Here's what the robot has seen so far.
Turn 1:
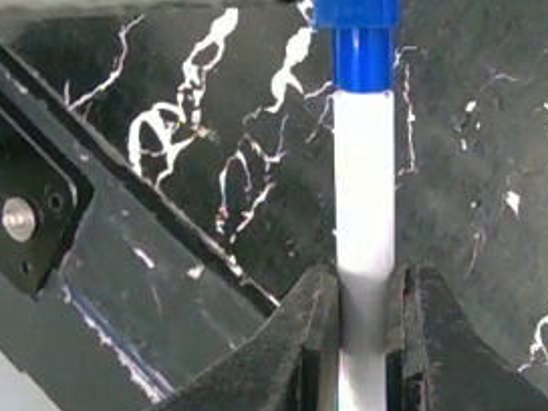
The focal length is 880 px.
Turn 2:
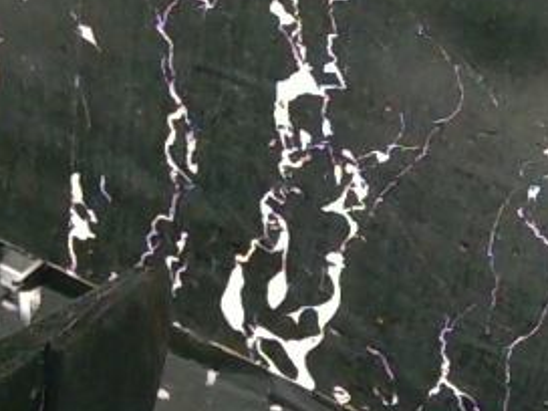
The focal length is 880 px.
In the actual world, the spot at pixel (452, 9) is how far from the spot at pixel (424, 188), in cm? 5.3 centimetres
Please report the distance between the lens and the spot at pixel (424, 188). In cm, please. 24.5 centimetres
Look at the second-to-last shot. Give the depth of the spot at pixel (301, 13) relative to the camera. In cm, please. 31.6 centimetres
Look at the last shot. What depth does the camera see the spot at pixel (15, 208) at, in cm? 33.6 centimetres
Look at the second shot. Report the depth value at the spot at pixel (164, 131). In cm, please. 28.4 centimetres
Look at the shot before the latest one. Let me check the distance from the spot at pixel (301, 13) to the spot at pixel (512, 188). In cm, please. 10.0 centimetres
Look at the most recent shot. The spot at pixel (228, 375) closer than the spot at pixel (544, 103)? No
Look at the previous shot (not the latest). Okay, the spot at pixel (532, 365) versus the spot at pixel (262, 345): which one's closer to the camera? The spot at pixel (262, 345)
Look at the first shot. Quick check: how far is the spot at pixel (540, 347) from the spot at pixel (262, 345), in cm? 20.5 centimetres
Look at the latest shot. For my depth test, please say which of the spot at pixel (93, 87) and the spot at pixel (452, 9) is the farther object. The spot at pixel (93, 87)
